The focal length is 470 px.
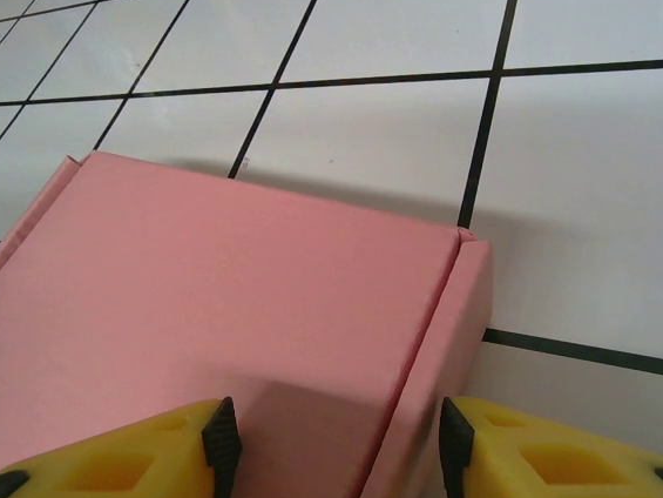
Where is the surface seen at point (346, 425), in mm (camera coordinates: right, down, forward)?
(3, 34, 88)

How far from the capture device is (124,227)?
139 millimetres

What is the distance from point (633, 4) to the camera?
0.543 ft

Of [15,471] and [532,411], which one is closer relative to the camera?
[15,471]

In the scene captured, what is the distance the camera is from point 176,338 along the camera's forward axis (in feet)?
0.368

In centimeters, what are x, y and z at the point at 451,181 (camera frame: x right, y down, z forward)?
(4.0, -2.3, 15.7)

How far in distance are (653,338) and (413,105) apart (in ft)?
0.369

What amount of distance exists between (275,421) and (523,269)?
8.3 cm

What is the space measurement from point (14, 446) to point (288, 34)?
206mm

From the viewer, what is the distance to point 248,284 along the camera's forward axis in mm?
112

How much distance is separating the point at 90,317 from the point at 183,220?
0.037m

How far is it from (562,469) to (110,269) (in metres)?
0.120

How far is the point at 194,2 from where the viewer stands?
28.7 centimetres

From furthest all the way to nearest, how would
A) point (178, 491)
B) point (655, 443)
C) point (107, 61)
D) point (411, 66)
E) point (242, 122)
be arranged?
point (107, 61) → point (242, 122) → point (411, 66) → point (655, 443) → point (178, 491)

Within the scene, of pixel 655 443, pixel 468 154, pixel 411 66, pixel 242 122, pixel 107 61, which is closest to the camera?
pixel 655 443

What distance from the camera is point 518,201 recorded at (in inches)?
5.69

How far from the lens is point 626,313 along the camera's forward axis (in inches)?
4.68

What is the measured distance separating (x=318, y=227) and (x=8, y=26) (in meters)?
0.427

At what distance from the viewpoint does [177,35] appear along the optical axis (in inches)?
10.81

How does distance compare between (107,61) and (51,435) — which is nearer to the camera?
(51,435)

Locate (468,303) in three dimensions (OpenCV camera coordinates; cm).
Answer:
(2.8, 1.1, 9.5)

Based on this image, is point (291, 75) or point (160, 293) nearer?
point (160, 293)

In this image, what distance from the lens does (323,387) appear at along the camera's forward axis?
0.093 metres
